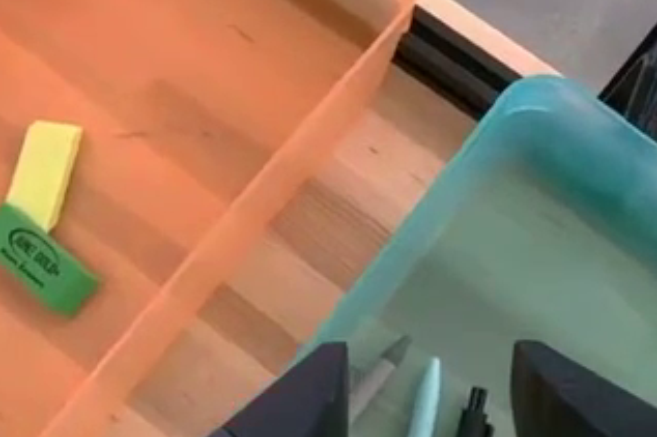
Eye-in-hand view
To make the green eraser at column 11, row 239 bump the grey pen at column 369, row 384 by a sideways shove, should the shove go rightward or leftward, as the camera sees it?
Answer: Rightward.
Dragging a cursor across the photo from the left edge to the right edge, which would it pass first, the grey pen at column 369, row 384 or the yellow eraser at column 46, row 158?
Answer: The yellow eraser.
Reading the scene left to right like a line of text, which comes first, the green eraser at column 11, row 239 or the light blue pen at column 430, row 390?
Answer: The green eraser.
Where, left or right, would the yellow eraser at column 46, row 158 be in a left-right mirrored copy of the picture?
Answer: Right.
